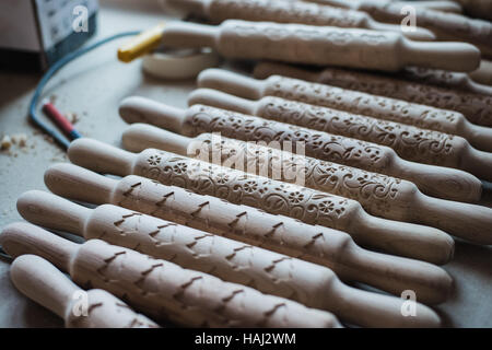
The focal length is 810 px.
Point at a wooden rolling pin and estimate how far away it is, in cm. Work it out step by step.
Location: (221, 257)
Opposite edges: (21, 198), (431, 323)
Size in pixels = √((431 - 21)² + (323 - 198)²) = 429 px
True size ≈ 40.0 cm
Depth = focal length × true size / size in pixels = 810 × 40.0 / 429 = 75.5 cm
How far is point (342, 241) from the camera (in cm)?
75.8
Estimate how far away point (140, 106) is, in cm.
96.7
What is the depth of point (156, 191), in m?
0.82
